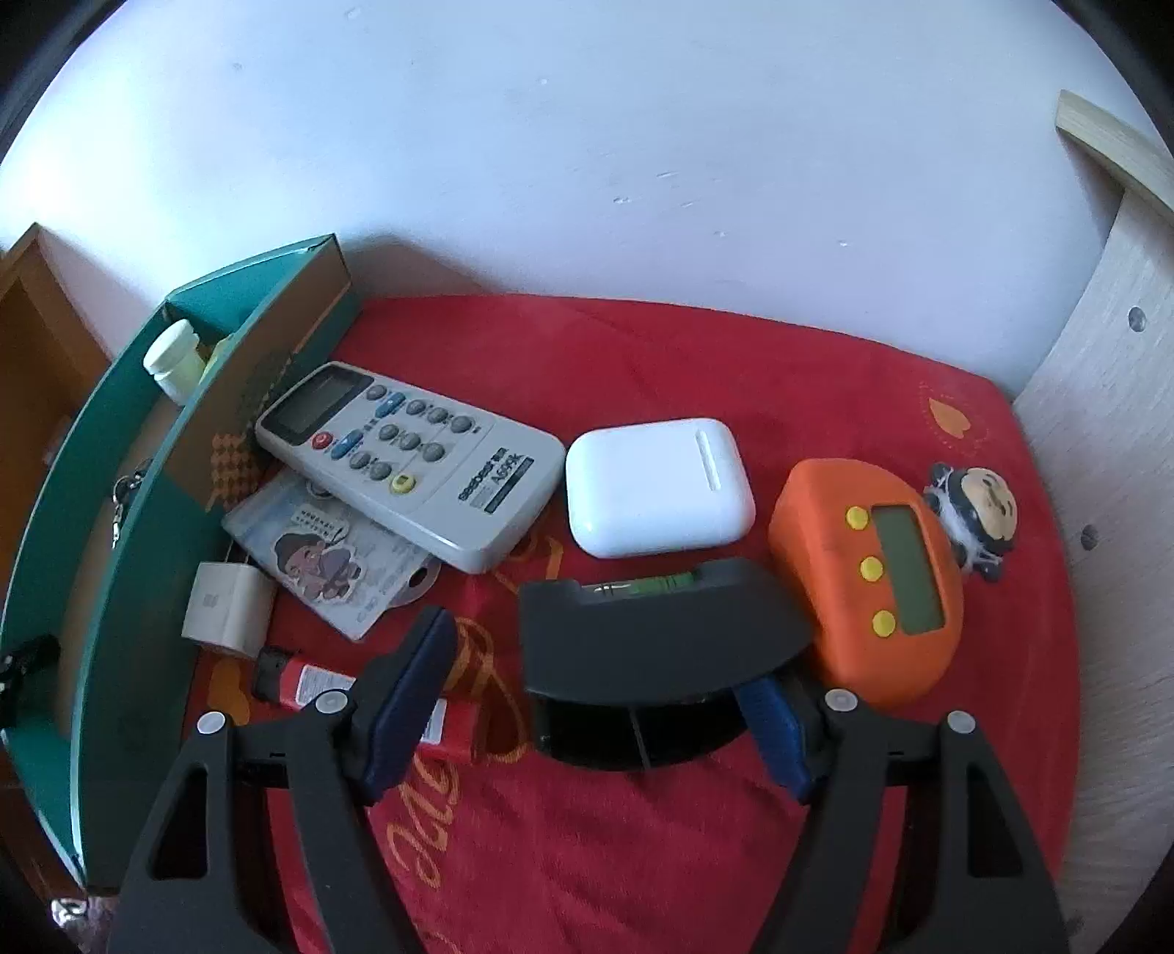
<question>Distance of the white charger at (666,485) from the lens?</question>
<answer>5.3 in.</answer>
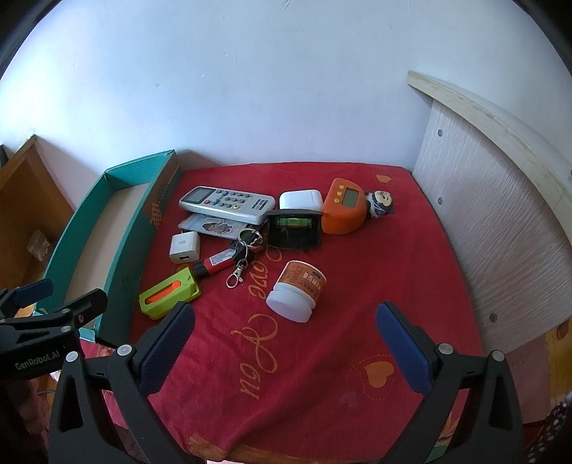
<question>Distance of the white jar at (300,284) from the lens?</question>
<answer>6.6 in.</answer>
